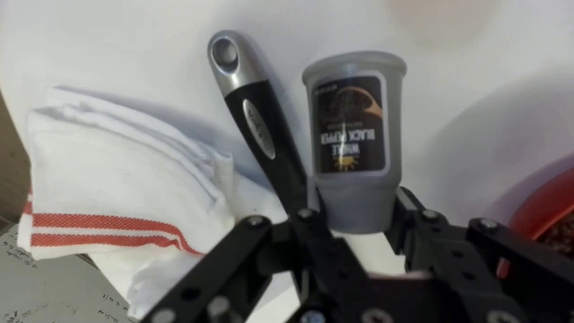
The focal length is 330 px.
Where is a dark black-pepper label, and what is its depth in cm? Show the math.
Position in the image: (350, 142)
Edges: (347, 78), (352, 171)
Size in pixels = sqrt((352 - 347)^2 + (171 - 78)^2) = 93 px
Actual size: about 3.6 cm
Depth = focal length * actual size / size in pixels = 330 * 3.6 / 93 = 12.8 cm
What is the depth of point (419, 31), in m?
0.18
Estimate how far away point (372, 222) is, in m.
0.13
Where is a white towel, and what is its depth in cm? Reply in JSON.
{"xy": [140, 189], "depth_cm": 22.2}
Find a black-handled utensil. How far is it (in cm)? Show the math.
Position in the image: (240, 74)
Edges: (239, 129), (281, 112)
Size in pixels = sqrt((281 - 239)^2 + (129 - 112)^2) = 45 px
Actual size: about 2.8 cm
Depth = focal length * actual size / size in pixels = 330 * 2.8 / 45 = 20.5 cm
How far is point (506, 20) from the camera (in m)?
0.18
